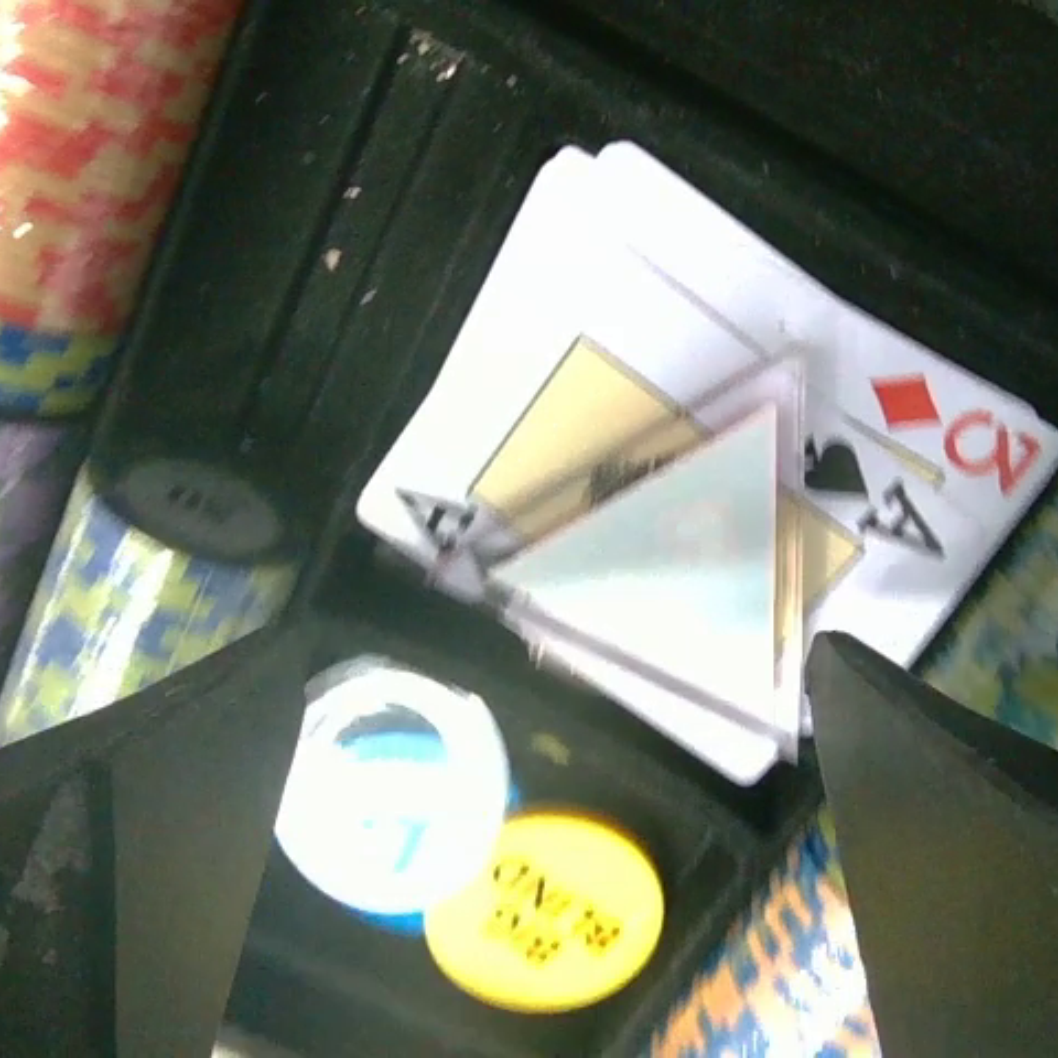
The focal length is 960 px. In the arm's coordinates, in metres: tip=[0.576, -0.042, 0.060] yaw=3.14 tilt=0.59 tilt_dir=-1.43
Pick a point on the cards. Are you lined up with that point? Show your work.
Cards: pixel (629, 287)
Where the gripper would land: (565, 603)
Gap right in the picture ≈ 0.011 m
Gap up in the picture ≈ 0.053 m
Picture right, in the arm's axes = (cos(yaw), sin(yaw)) = (cos(3.14), sin(3.14)) = (-1.000, 0.002)
Picture up, in the arm's axes = (-sin(yaw), cos(yaw)) = (-0.002, -1.000)
Move = gap right × picture right + gap up × picture up = 0.011 × (-1.000, 0.002) + 0.053 × (-0.002, -1.000) = (-0.011, -0.053) m
New position = tip + move = (0.576, -0.042) + (-0.011, -0.053) = (0.565, -0.095) m
Length of the move = √((-0.011)² + (-0.053)²) = 0.054 m
Lined up (within 0.02 m)? 0.054 ≥ 0.02, so no
